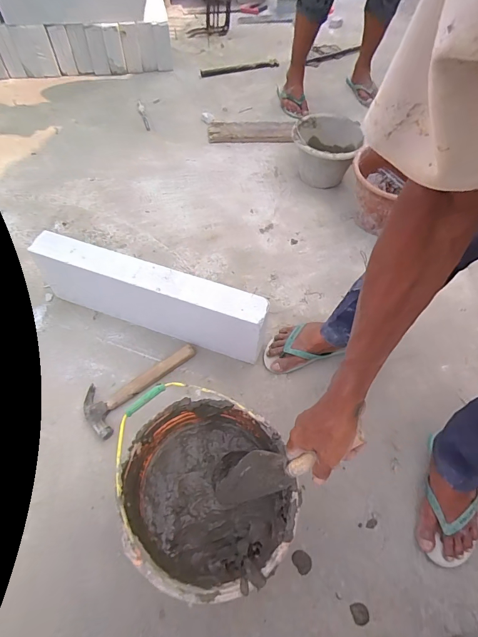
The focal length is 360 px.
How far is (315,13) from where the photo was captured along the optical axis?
1.325 meters

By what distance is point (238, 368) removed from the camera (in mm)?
927

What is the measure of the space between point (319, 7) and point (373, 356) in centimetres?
150.5

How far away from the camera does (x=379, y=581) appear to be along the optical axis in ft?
2.284

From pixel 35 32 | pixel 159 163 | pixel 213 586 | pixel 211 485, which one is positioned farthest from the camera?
pixel 35 32

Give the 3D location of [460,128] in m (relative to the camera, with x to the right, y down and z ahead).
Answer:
(0.135, -0.115, 0.217)

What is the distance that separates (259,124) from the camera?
1483 mm

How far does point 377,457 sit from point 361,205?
0.774 m

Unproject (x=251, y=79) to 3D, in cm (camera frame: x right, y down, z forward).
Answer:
(5.9, -116.6, 173.8)

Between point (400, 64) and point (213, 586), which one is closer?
point (400, 64)

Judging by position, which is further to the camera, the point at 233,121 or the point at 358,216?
the point at 233,121

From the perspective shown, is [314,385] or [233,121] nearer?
[314,385]

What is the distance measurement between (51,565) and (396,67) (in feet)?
2.908

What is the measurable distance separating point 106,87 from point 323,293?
4.747 ft

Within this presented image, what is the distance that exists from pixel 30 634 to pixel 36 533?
6.06 inches

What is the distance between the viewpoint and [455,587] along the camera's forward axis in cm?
70.2

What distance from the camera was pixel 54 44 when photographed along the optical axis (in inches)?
64.83

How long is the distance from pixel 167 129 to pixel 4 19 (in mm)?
1079

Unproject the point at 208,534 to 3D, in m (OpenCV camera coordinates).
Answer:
(-0.054, 0.383, 0.632)

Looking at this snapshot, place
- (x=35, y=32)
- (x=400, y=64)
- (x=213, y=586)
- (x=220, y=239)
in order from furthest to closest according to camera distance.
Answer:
(x=35, y=32)
(x=220, y=239)
(x=213, y=586)
(x=400, y=64)

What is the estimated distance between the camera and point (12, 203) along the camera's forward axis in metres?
1.201

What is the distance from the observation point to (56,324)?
3.158 ft

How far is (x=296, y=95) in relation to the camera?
1.551 m
